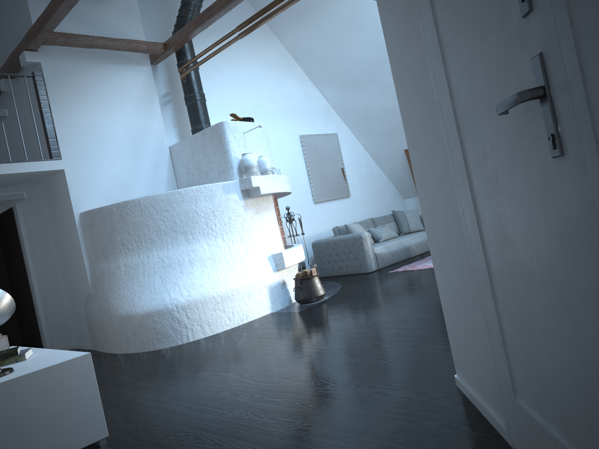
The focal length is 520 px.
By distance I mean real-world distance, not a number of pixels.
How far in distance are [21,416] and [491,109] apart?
8.39ft

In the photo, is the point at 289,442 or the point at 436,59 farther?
the point at 289,442

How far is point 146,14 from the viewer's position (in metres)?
7.17

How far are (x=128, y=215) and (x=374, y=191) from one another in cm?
558

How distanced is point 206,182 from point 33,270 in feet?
7.77

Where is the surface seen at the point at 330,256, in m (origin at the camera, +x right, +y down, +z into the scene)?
(0.49, 0.50, 8.13)

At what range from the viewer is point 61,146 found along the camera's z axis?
5928 millimetres

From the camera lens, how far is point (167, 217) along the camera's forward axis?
18.6 feet

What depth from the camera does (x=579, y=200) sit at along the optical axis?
1.03 meters

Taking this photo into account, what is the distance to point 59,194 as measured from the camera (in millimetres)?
6116

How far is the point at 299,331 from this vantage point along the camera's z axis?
15.2 feet

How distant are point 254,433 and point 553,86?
211 cm

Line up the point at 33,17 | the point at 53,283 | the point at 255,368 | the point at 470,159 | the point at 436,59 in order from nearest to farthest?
the point at 470,159
the point at 436,59
the point at 255,368
the point at 33,17
the point at 53,283

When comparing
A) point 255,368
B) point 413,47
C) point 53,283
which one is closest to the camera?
point 413,47

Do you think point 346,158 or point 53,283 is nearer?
point 53,283

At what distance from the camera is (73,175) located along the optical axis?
598 cm

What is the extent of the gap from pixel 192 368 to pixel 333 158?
5926 mm

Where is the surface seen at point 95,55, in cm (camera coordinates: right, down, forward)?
(-251, -208, 637)

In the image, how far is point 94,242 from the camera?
19.3ft

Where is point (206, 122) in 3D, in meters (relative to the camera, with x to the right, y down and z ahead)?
(-1.26, -1.37, 6.99)

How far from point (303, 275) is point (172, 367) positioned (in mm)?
2226

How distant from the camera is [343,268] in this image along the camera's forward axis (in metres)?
7.98
